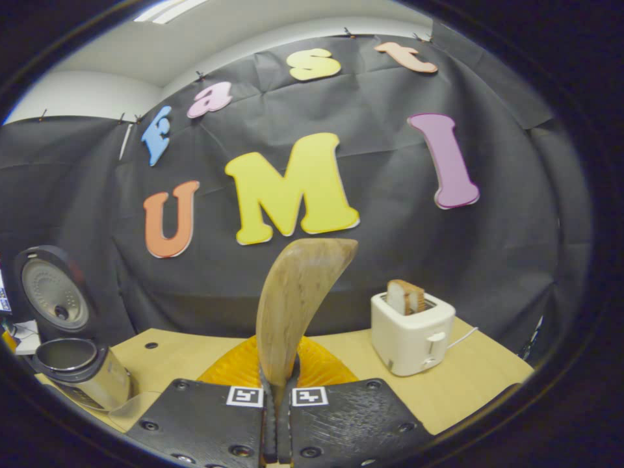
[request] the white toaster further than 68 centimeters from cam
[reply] No.
